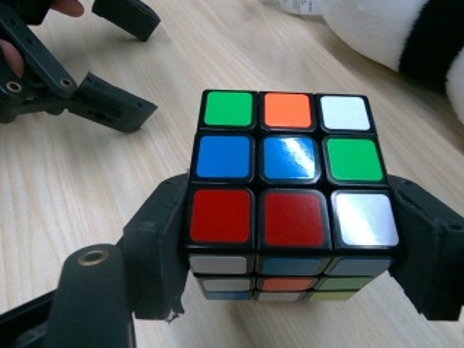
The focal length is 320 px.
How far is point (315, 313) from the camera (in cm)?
13.8
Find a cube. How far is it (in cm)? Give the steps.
Pixel: (286, 155)
Endpoints: (189, 193), (390, 199)
Apparent size = sqrt((390 - 189)^2 + (199 - 193)^2) = 201 px
True size: about 5.2 cm
Distance from the camera = focal length * true size / apparent size = 320 * 5.2 / 201 = 8.3 cm
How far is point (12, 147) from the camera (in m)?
0.18
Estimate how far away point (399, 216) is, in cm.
7.8
